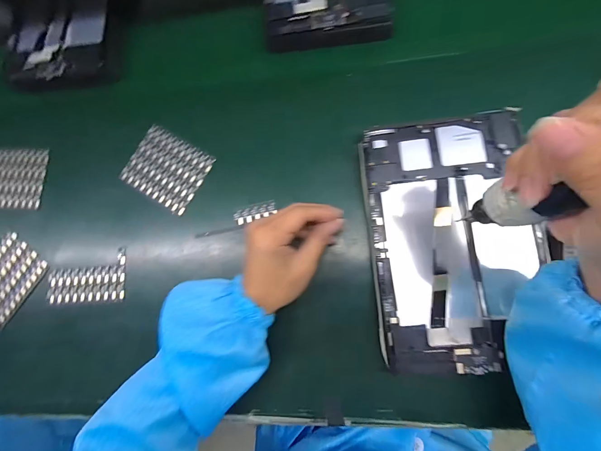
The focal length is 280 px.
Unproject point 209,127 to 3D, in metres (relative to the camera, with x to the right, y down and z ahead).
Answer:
(-0.114, -0.123, 0.354)

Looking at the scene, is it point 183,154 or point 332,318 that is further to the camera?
point 183,154

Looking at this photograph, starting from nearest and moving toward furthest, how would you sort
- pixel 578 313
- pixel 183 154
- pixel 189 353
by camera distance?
pixel 578 313
pixel 189 353
pixel 183 154

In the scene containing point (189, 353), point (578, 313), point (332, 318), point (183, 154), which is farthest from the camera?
point (183, 154)

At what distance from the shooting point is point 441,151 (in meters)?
0.287

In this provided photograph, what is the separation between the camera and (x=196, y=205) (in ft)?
1.105

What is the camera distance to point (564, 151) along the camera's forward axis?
118 mm

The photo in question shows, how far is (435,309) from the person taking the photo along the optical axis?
0.269 m

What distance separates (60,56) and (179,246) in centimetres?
30.7

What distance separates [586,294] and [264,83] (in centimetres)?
38.2

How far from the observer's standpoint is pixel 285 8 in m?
0.337

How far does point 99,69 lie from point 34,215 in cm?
20.8

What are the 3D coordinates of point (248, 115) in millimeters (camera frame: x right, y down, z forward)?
(-67, -142, 365)

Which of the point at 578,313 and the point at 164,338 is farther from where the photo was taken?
the point at 164,338

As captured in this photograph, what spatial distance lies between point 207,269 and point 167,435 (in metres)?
0.153

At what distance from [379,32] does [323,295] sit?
31.3cm

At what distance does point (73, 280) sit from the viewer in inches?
13.35

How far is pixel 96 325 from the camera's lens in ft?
1.070

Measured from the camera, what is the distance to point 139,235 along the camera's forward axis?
33.8 centimetres

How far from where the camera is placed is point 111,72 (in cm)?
37.4

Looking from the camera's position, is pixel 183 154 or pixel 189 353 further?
pixel 183 154

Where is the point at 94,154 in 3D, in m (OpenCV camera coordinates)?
(-0.262, -0.090, 0.359)

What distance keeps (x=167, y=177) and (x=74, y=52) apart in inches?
8.34
